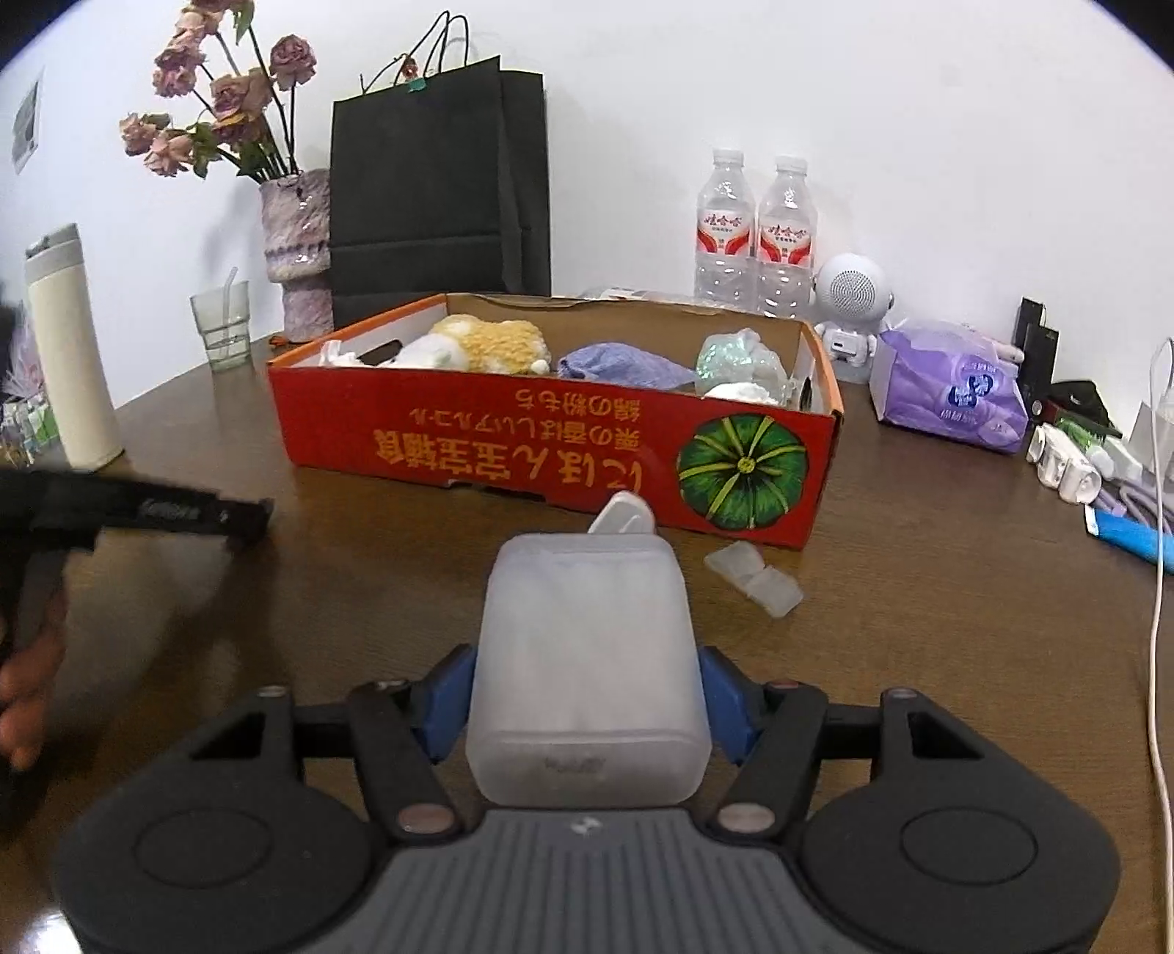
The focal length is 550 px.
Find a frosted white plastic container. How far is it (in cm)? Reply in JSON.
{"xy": [587, 660], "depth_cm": 11.7}
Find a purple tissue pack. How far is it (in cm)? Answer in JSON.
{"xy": [954, 388], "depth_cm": 35.7}
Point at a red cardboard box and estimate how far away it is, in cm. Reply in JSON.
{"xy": [513, 439], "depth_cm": 26.5}
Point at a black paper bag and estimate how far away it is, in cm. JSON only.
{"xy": [439, 191], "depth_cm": 48.4}
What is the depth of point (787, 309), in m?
0.507
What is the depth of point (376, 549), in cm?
25.1
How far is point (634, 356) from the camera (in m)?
0.368
